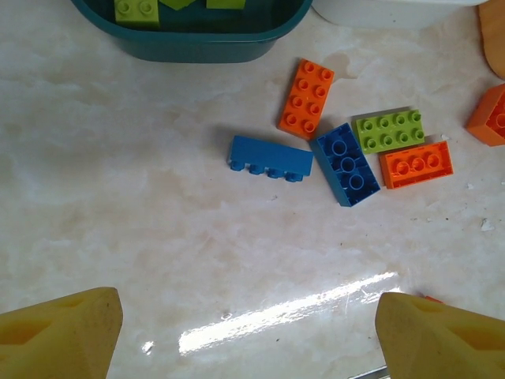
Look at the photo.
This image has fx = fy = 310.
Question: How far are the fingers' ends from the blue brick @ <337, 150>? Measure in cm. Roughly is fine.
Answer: Looks like 20 centimetres.

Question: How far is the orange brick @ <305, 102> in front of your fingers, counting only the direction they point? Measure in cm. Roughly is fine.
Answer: That'd be 20 centimetres.

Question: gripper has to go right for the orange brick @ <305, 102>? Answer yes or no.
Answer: Yes.

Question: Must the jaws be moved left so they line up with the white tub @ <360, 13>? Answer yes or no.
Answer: No.

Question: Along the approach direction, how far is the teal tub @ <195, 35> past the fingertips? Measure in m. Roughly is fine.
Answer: Estimated 0.15 metres.

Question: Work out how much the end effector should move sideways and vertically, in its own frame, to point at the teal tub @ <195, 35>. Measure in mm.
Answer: It's 35 millimetres left and 75 millimetres up.

